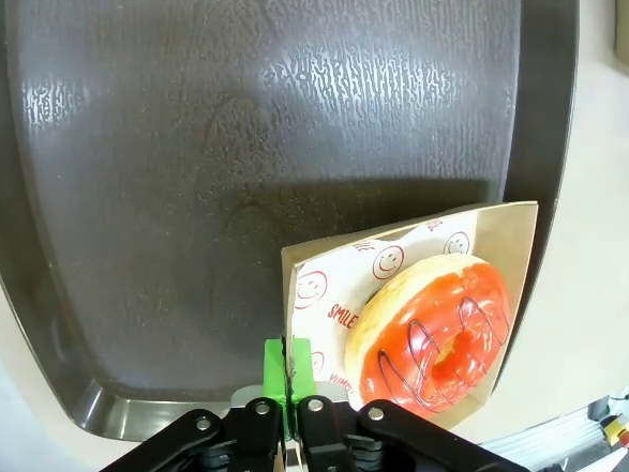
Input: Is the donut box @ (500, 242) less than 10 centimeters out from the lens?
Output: nope
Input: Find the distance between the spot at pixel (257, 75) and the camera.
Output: The distance from the camera to the spot at pixel (257, 75) comes out to 15.6 centimeters.
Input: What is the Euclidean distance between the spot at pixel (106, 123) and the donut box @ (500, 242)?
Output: As the crow flies, the spot at pixel (106, 123) to the donut box @ (500, 242) is 19.9 centimeters.
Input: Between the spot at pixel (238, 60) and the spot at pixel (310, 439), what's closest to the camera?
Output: From the camera's viewpoint, the closer of the spot at pixel (238, 60) and the spot at pixel (310, 439) is the spot at pixel (310, 439).
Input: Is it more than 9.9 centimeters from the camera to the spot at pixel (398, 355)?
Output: yep
